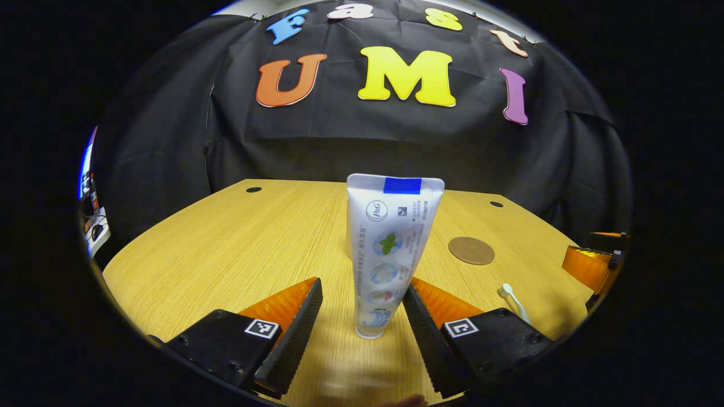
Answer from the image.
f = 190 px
Input: Which is closer: pixel (434, 314), pixel (229, 275)? Reply in plain English.
Output: Between pixel (434, 314) and pixel (229, 275), the one that comes first in depth is pixel (434, 314).
Input: Give me the range from the camera to pixel (402, 216). Reply in plain English.
Output: In this image, the depth of pixel (402, 216) is roughly 0.077 m.
Input: Work out how far pixel (287, 111) is from the camera's viewpoint. Reply in plain English.
Output: Relative to the camera, pixel (287, 111) sits at a depth of 0.548 m.
Input: Range to pixel (209, 188)? Reply in plain English.
Output: From the viewpoint of this photo, pixel (209, 188) is 0.624 m away.
Input: Tell me the distance from the viewpoint to pixel (498, 161). Reply in plain English.
Output: The estimated depth of pixel (498, 161) from the camera is 0.559 m.
Input: How far back from the lens is pixel (388, 136)? Reply in plain English.
Output: The image puts pixel (388, 136) at a depth of 0.570 m.
